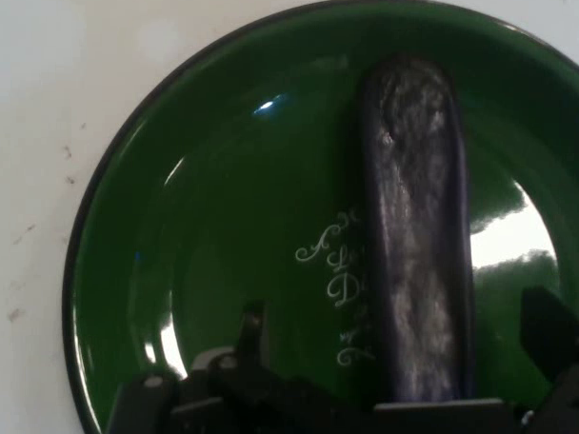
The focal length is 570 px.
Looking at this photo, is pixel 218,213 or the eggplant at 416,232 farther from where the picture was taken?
Pixel 218,213.

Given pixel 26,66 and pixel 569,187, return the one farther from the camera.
Pixel 26,66.

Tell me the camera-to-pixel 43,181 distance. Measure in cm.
Approximately 25.6 cm.

